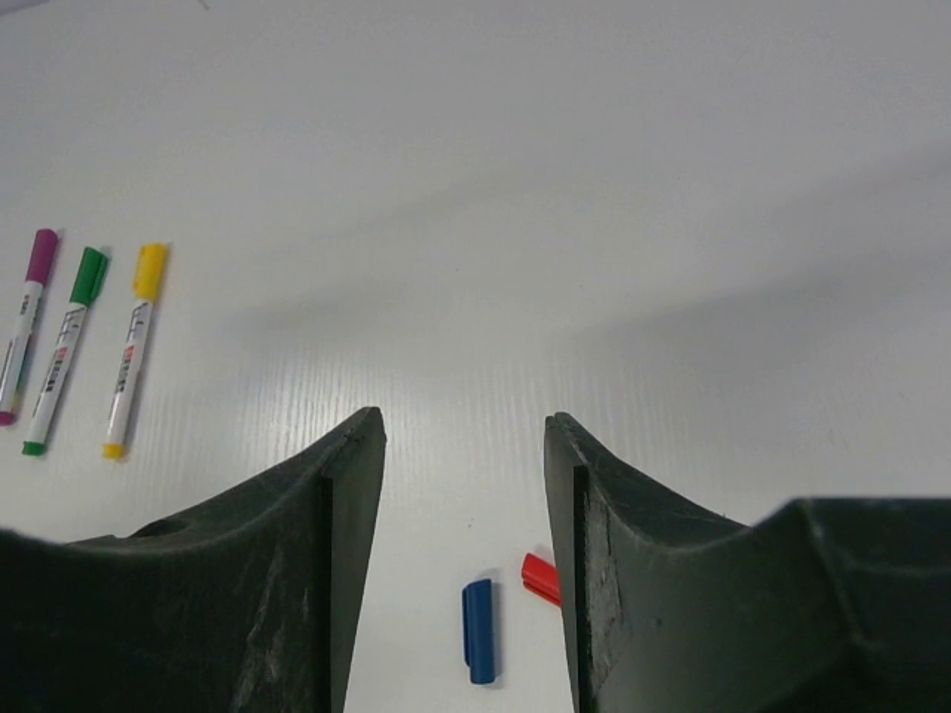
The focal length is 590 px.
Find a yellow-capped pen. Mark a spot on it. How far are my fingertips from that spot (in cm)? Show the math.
Where the fingertips would meet: pixel (474, 418), depth ≈ 14.9 cm
Yellow-capped pen: pixel (150, 268), depth ≈ 37.4 cm
Ahead = object depth - fingertip depth = 37.4 - 14.9 = 22.5 cm
Right of the fingertips ≈ -21.4 cm
Down from the fingertips ≈ -7.1 cm
Total distance = √(ahead² + right² + down²) = √(22.5² + (-21.4)² + (-7.1)²) = 31.9 cm
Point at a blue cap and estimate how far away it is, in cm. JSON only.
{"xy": [477, 594], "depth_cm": 25.8}
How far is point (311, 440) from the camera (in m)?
0.312
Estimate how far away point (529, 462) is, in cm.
28.0
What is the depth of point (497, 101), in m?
0.362
